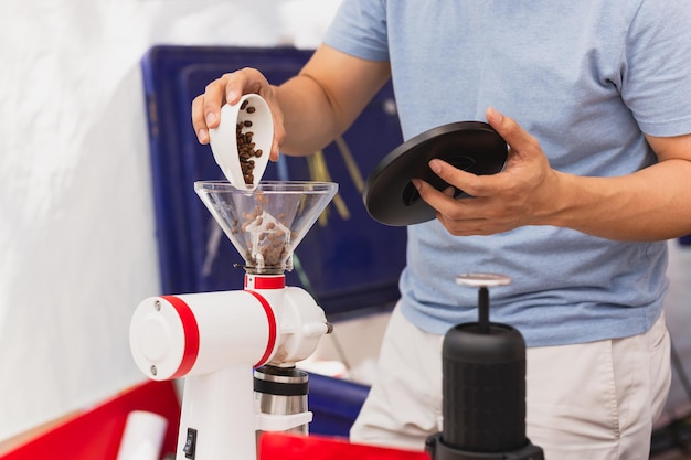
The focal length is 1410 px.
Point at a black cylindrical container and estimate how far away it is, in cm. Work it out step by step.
Location: (484, 388)
Edge pixels: (477, 323), (487, 452)
Size in the image = √((487 - 477)² + (452 - 323)²) = 129 px
Physical size ≈ 13.5 cm
Distance = focal length · physical size / size in the image = 1410 · 13.5 / 129 = 147.6 cm
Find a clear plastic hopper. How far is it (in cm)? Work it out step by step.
Location: (266, 217)
Edge pixels: (214, 217), (318, 216)
Size in the image = √((318 - 214)² + (217 - 216)²) = 104 px
Physical size ≈ 13.9 cm
Distance = focal length · physical size / size in the image = 1410 · 13.9 / 104 = 188.5 cm
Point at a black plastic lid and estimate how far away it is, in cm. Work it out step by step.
Location: (414, 164)
Edge pixels: (365, 206), (496, 131)
Size in the image = √((496 - 365)² + (206 - 131)²) = 151 px
Physical size ≈ 18.5 cm
Distance = focal length · physical size / size in the image = 1410 · 18.5 / 151 = 172.7 cm
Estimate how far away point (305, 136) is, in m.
2.348
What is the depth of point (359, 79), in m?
2.448
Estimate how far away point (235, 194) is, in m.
1.880
